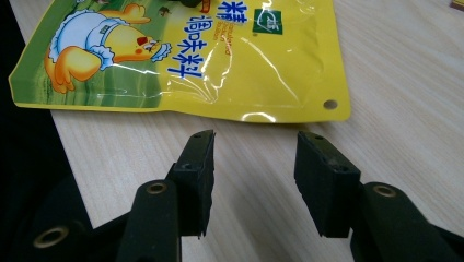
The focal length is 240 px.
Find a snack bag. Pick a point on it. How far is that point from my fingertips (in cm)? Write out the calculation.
Where the fingertips would meet: pixel (250, 144), depth ~ 11.2 cm
Snack bag: pixel (225, 59), depth ~ 14.1 cm
Ahead = object depth - fingertip depth = 14.1 - 11.2 = 2.9 cm
Right of the fingertips ~ -1.2 cm
Down from the fingertips ~ -4.9 cm
Distance = sqrt(ahead**2 + right**2 + down**2) = sqrt(2.9**2 + (-1.2)**2 + (-4.9)**2) = 5.8 cm
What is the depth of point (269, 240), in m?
0.11
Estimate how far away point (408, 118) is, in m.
0.14
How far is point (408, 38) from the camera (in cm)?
15.9
